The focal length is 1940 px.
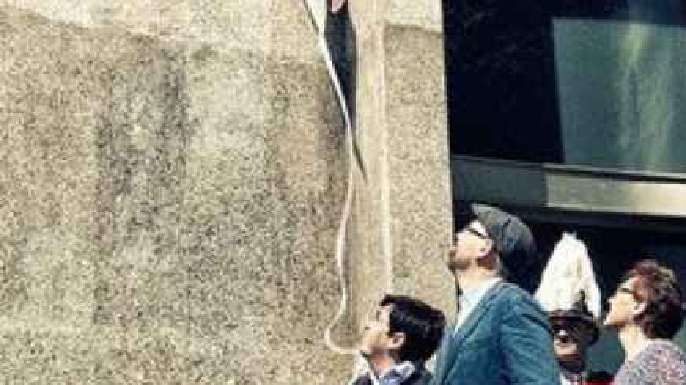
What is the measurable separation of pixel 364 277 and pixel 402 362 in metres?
0.95

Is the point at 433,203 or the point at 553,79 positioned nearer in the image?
the point at 433,203

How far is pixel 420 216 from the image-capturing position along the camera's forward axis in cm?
792

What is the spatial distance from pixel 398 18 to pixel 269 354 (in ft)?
5.04

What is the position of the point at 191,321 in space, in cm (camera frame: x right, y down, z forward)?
(-58, 50, 762)

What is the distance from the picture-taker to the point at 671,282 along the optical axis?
6.78m

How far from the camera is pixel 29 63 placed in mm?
7622

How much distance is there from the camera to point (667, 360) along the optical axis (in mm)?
6553

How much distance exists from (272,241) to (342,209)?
35 cm

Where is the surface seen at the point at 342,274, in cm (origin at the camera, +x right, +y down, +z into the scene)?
(0, 33, 794)

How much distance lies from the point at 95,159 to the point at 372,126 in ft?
3.85

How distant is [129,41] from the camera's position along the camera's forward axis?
7.86m

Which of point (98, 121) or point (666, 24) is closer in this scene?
point (98, 121)

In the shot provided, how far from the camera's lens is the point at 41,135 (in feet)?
24.8

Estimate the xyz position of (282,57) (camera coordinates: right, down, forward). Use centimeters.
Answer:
(-25, -57, 815)

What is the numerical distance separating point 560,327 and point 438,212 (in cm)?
99

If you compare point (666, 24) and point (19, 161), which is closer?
point (19, 161)

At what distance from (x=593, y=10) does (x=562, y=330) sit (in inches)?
117

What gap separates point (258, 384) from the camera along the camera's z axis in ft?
25.1

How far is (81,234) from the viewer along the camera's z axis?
7.52 meters

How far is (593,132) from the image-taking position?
9.49 m
